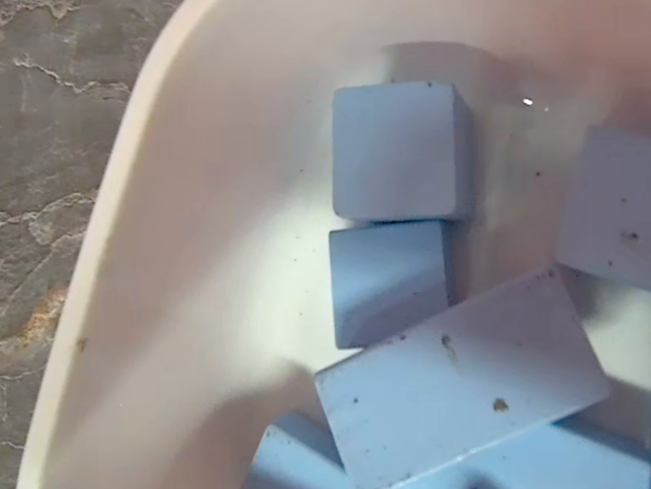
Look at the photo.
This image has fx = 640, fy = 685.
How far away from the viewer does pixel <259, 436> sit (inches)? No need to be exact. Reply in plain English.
The camera sees pixel <259, 436> at a depth of 7 in.
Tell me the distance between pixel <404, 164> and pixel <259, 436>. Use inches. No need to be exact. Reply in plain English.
Measured in 3D, the distance from pixel <404, 164> to pixel <259, 436> is 3 in.
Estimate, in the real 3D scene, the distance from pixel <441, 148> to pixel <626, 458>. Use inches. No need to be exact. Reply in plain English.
The real-world distance between pixel <441, 148> and pixel <626, 458> is approximately 3 in.
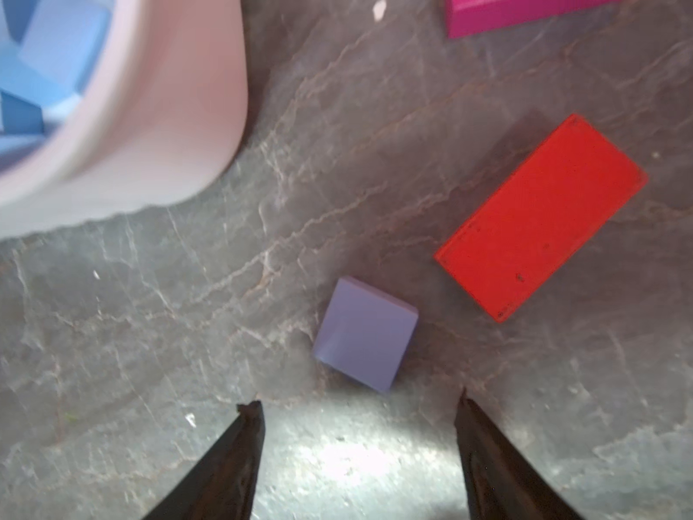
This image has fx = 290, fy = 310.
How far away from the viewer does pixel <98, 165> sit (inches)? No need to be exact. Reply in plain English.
The camera sees pixel <98, 165> at a depth of 3 in.
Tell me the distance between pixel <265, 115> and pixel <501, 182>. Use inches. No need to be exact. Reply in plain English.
Measured in 3D, the distance from pixel <265, 115> to pixel <501, 182> is 4 in.
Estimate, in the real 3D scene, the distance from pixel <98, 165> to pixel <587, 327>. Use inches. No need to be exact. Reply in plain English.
The real-world distance between pixel <98, 165> and pixel <587, 327> is approximately 6 in.
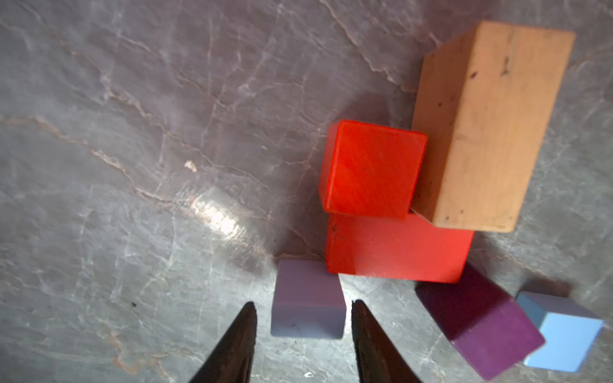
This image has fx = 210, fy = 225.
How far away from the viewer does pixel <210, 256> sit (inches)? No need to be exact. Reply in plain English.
The camera sees pixel <210, 256> at a depth of 4 in.
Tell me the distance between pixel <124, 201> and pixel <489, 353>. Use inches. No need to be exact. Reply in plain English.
Measured in 3D, the distance from pixel <124, 201> to pixel <489, 353> is 7 in.
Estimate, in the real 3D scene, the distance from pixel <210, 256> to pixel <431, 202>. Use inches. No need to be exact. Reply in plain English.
The real-world distance between pixel <210, 256> and pixel <431, 202> is approximately 4 in.
